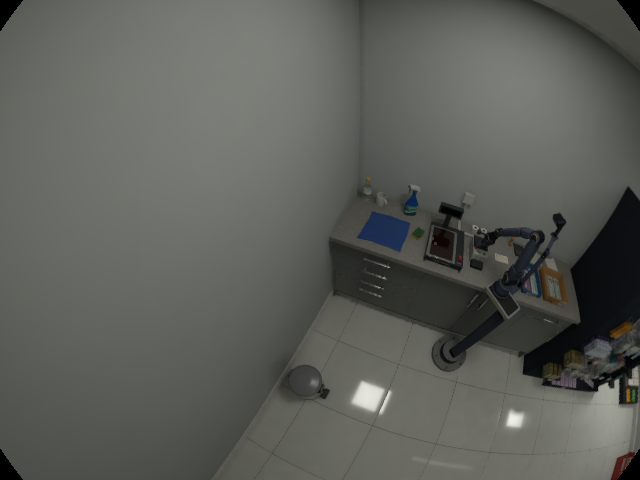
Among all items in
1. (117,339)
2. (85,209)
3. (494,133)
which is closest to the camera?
(85,209)

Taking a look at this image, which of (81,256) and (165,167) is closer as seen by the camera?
(81,256)

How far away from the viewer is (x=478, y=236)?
1.413 m

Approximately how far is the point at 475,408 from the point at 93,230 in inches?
103.09

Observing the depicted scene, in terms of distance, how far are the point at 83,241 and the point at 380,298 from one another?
1999 millimetres

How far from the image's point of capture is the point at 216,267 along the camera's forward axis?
0.733 meters

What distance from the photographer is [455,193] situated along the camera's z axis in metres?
1.543

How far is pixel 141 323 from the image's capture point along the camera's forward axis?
0.482m

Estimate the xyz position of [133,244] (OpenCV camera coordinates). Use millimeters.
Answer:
(-450, 11, 428)

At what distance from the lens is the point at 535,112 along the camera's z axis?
82.1cm

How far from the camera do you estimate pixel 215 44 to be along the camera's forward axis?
0.410 m

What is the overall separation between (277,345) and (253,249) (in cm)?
85.5

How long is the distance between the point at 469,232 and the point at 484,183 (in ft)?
1.369

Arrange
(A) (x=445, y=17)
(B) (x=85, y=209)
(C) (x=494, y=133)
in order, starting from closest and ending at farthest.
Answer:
(B) (x=85, y=209)
(A) (x=445, y=17)
(C) (x=494, y=133)

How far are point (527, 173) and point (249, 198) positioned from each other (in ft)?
5.801

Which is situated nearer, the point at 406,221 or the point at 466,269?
the point at 466,269

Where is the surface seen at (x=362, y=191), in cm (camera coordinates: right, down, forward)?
(37.6, -43.0, 198.5)

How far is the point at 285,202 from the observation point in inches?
39.95

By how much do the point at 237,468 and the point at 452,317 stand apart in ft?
7.323

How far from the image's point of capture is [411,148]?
1495 millimetres

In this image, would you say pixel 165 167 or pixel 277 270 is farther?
pixel 277 270

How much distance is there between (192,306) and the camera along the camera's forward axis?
0.666 meters

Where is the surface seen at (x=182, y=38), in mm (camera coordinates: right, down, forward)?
(-326, -478, 324)
